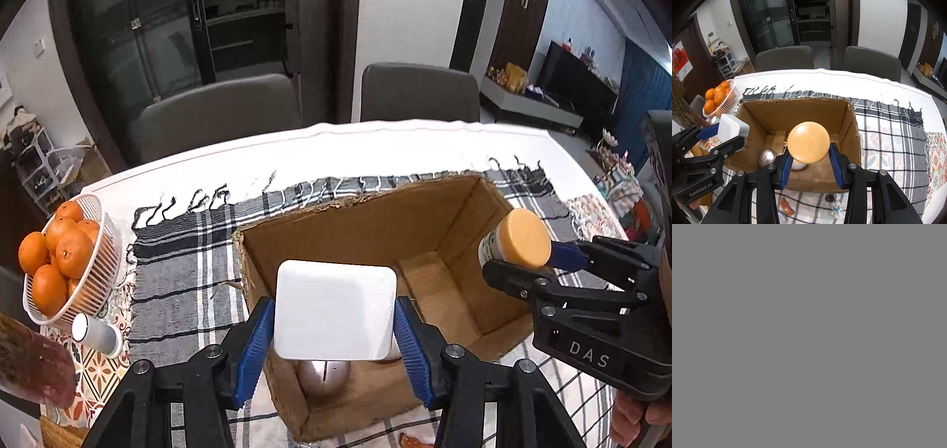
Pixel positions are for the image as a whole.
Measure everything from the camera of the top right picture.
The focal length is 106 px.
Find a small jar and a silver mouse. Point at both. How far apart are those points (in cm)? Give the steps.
Small jar: pixel (808, 145), depth ≈ 9.2 cm
Silver mouse: pixel (766, 157), depth ≈ 24.6 cm
Difference in the image plane ≈ 13.6 cm
Depth difference = 24.6 − 9.2 = 15.4 cm
Distance = √(difference in the image plane² + depth difference²) = √(13.6² + 15.4²) = 20.5 cm
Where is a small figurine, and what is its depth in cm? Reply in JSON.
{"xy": [836, 207], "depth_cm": 17.8}
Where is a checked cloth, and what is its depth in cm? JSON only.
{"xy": [886, 137], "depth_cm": 27.6}
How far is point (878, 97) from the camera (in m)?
0.37
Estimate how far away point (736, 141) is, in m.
0.11
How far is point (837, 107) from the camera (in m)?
0.20
